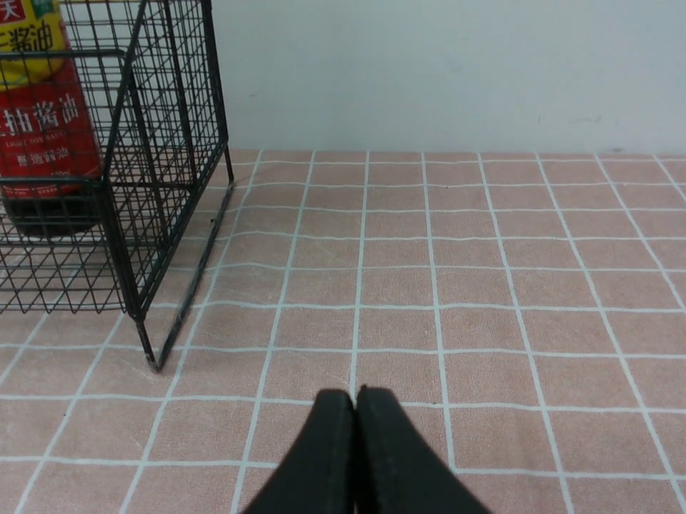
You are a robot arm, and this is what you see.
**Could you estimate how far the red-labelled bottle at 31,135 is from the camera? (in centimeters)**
38 cm

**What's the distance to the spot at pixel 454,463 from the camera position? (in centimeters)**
29 cm

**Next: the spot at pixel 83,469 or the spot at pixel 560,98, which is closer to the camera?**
The spot at pixel 83,469

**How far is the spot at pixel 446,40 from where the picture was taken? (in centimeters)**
52 cm

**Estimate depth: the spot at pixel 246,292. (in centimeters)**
41 cm

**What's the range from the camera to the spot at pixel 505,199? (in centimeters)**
50 cm

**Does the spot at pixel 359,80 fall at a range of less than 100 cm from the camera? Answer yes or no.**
Yes

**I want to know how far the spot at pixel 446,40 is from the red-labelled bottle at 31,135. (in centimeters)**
32 cm

